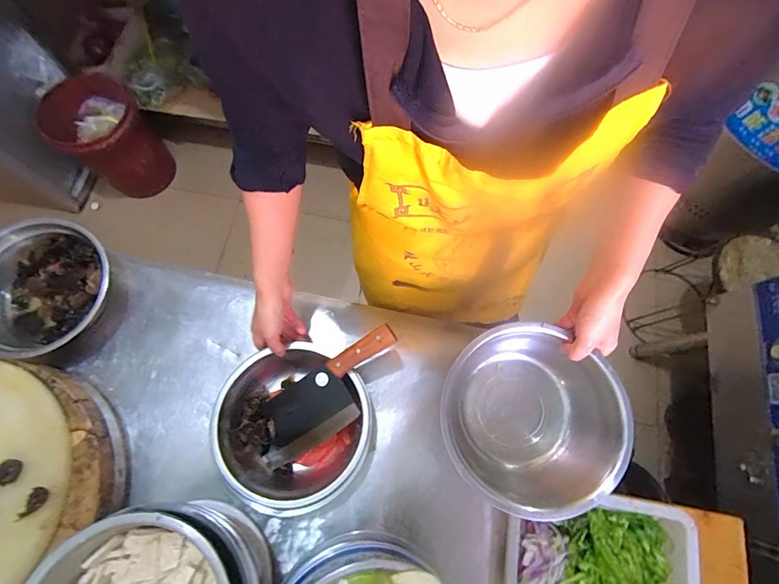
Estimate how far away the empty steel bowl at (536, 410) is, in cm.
51.7
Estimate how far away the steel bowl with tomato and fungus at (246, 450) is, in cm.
59.0
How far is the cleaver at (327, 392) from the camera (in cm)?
57.4
